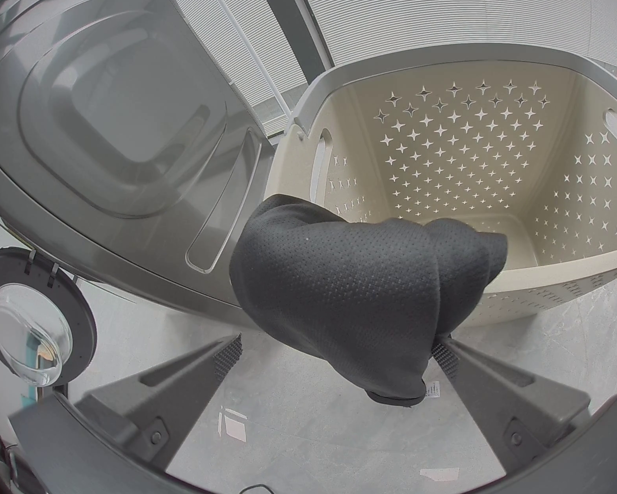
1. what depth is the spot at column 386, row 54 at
16.0cm
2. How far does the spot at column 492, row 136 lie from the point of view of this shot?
19.9cm
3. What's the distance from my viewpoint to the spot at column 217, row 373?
8.5cm
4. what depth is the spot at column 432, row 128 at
22.5cm
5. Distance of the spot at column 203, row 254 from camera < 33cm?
yes
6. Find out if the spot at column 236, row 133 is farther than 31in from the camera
no
